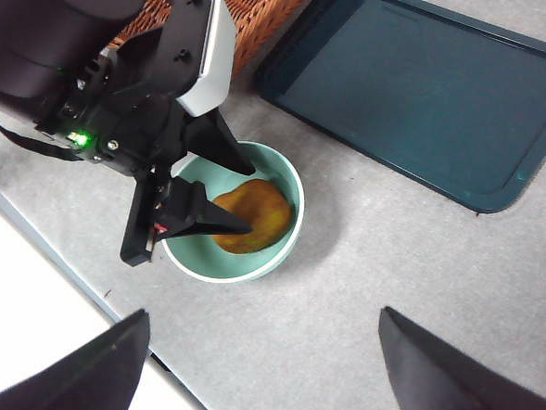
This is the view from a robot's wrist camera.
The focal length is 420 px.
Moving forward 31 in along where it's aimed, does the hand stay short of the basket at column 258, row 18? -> nope
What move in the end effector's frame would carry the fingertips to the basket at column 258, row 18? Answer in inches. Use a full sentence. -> In the gripper's own frame, the offset from the fingertips to the basket at column 258, row 18 is 0.2 in left, 4.2 in up and 12.6 in forward.
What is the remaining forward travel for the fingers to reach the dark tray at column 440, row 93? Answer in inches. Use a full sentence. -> Looking down the gripper's axis, the fingertips are behind the dark tray by 11.3 in.
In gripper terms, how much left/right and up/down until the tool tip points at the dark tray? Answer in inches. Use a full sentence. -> To center the dark tray on the tool axis, the gripper moves 6.2 in right and 1.7 in up.
